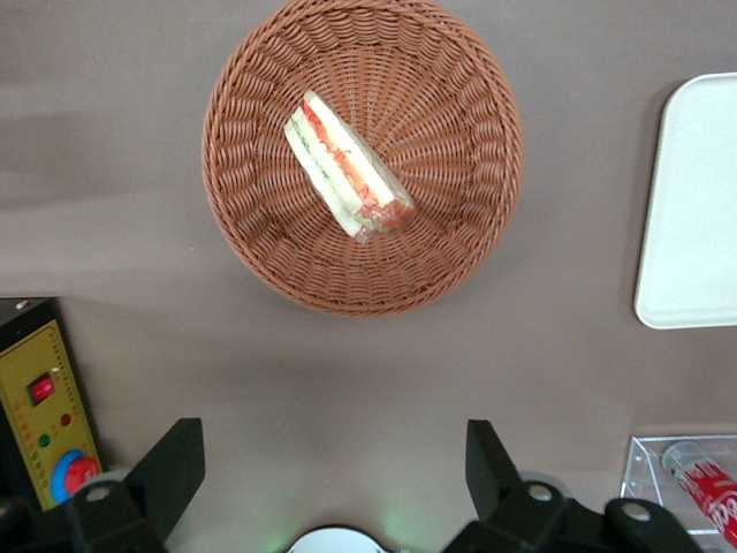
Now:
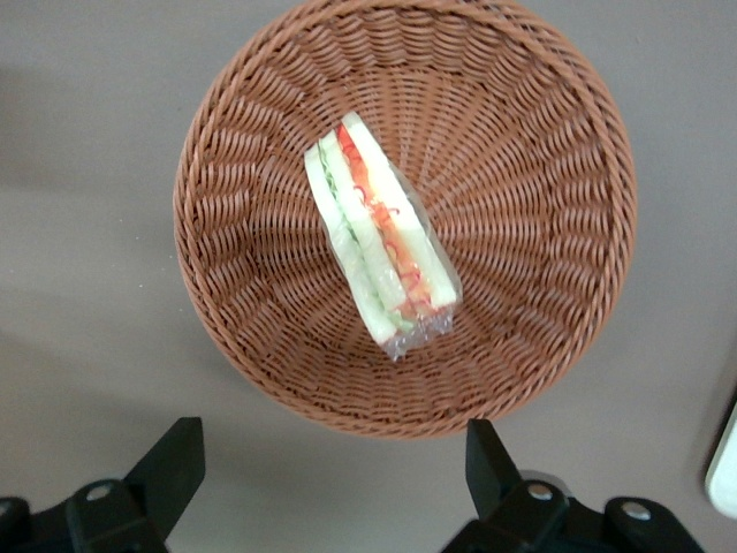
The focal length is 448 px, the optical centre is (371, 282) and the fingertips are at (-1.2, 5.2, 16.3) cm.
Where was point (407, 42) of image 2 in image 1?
[335, 31]
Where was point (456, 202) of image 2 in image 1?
[397, 137]
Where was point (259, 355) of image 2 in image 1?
[285, 275]
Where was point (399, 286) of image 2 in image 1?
[358, 198]
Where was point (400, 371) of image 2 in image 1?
[387, 270]
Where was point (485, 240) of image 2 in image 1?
[424, 160]
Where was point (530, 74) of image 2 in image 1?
[424, 35]
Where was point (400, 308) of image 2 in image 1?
[360, 211]
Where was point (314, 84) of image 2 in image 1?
[279, 76]
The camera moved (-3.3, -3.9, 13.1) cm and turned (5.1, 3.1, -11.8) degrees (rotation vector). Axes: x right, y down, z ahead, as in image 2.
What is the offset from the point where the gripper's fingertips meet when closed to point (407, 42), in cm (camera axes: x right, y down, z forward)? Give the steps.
Match in image 1: (335, 31)
Lens distortion: small
Corrected for the turn = (335, 31) rotated by (-5.1, -3.1, 11.8) degrees = (359, 76)
Parallax in x = 359 - 407 = -48 px
Pixels from centre = 359 - 371 = -12 px
Depth = (focal length * move right - pixels from centre * move ahead) / parallax = (448 * (-3.3) - (-12) * 13.1) / (-48) = (-1478.4 - (-157.2)) / (-48) = -1321.2 / (-48) = 27.5 cm
Right of the camera ≈ 2.2 cm
Down from the camera ≈ -14.9 cm
Offset = (right, down, depth) - fingertips = (2.2, -14.9, 27.5) - (-1.2, 5.2, 16.3) = (3.4, -20.1, 11.2) cm
Between the fingers? no
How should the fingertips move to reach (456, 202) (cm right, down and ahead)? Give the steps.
Match in image 1: (397, 137)
Lens distortion: small
Corrected for the turn = (397, 137) rotated by (-5.1, -3.1, 11.8) degrees = (397, 186)
Parallax in x = 397 - 456 = -59 px
Pixels from centre = 397 - 371 = 26 px
Depth = (focal length * move right - pixels from centre * move ahead) / parallax = (448 * (-3.3) - 26 * 13.1) / (-59) = (-1478.4 - 340.6) / (-59) = -1819 / (-59) = 30.8 cm
Right of the camera = (x - centre x) * depth / focal length = (456 - 371) * 30.8 / 448 = 5.8 cm
Down from the camera = (y - centre y) * depth / focal length = (202 - 282) * 30.8 / 448 = -5.5 cm
Offset = (right, down, depth) - fingertips = (5.8, -5.5, 30.8) - (-1.2, 5.2, 16.3) = (7.0, -10.7, 14.5) cm
Between the fingers? no
